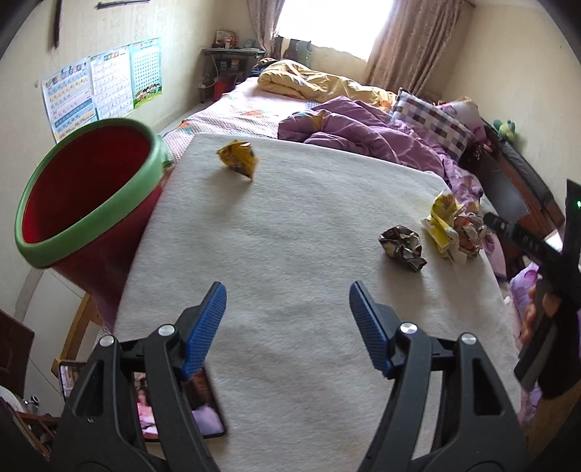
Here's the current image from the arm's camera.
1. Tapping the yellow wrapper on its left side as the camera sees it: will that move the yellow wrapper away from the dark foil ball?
No.
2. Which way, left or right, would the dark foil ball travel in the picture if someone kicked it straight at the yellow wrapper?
Left.
